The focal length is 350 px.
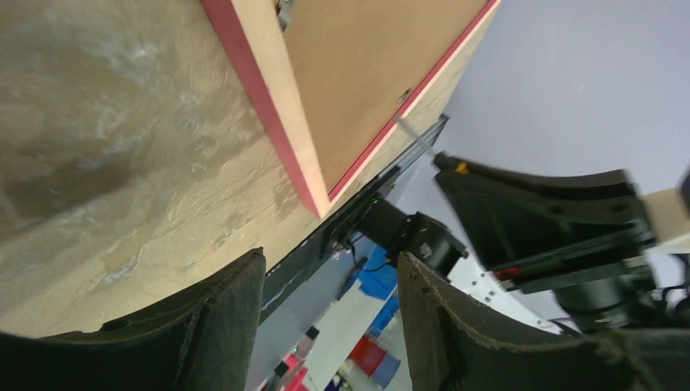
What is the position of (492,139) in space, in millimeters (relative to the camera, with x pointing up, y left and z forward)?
(113, -273, 668)

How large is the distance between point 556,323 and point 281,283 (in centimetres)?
38.8

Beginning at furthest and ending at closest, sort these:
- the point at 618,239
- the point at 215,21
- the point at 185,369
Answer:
the point at 618,239, the point at 215,21, the point at 185,369

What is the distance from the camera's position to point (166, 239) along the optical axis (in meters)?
0.17

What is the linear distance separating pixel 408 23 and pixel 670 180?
1.841 ft

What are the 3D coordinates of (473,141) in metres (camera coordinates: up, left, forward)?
(0.113, -0.243, 0.691)

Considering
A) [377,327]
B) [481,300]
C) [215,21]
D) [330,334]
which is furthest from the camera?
[377,327]

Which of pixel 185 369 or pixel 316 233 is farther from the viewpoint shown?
pixel 316 233

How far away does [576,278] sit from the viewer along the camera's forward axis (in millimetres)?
224

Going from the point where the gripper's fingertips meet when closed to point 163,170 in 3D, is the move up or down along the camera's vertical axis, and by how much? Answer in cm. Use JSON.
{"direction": "up", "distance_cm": 3.6}

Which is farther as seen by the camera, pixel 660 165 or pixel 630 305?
pixel 660 165

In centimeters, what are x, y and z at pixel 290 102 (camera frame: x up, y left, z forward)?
(4.4, 2.8, 15.9)

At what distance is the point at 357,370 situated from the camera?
8.607 ft

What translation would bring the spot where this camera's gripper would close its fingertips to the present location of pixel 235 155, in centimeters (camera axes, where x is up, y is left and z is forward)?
(4.6, 5.2, 3.3)

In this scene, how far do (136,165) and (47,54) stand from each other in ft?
0.17

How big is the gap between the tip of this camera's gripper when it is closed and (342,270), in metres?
0.59

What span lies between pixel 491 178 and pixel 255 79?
0.18 meters

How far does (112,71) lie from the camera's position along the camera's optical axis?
104 mm

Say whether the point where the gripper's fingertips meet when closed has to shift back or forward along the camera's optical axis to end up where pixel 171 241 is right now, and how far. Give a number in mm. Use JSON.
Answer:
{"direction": "forward", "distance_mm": 31}

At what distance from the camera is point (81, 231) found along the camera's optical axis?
5.06 inches

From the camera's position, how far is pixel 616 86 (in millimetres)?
523

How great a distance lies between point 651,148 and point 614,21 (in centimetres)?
20.2

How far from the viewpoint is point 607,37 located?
19.78 inches

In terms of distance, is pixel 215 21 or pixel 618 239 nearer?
pixel 215 21

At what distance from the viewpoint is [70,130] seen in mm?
103

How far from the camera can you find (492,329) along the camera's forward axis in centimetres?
6.8

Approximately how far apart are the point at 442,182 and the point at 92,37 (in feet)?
0.70
